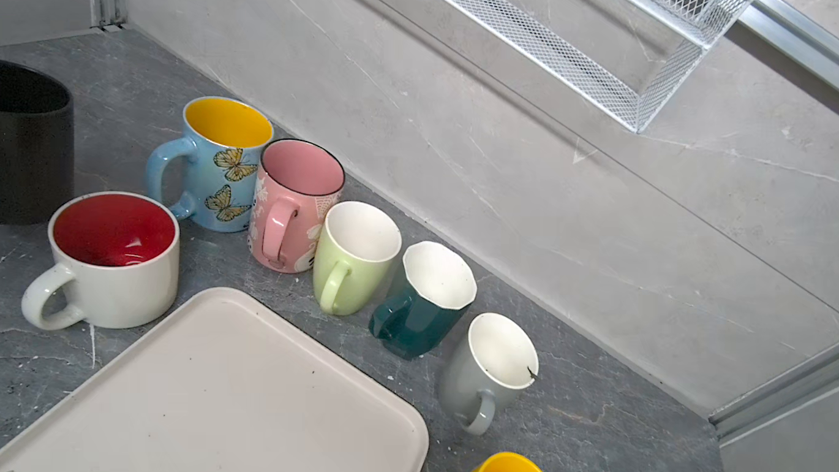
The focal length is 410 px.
Query: Should the handle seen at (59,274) be moved right or left so that it lands in the horizontal middle of the photo?
Result: Right
Query: Is the grey mug seen at (492,391) over 160mm wide? Reply YES or NO.
Result: NO
Query: In which direction, left or right, would the black mug seen at (35,100) need to slide to be horizontally centred in this wrist-camera image?
Result: Right
Query: In the picture, is the black mug seen at (35,100) further left or further right than the grey mug seen at (492,391)?
Result: Left
Query: The black mug seen at (35,100) is the goal: which vertical direction on screen gets the grey mug seen at (492,391) there?
Result: Up
Query: From the black mug seen at (35,100), which vertical direction in the image leads to the handle? Say up or down.
Result: Down
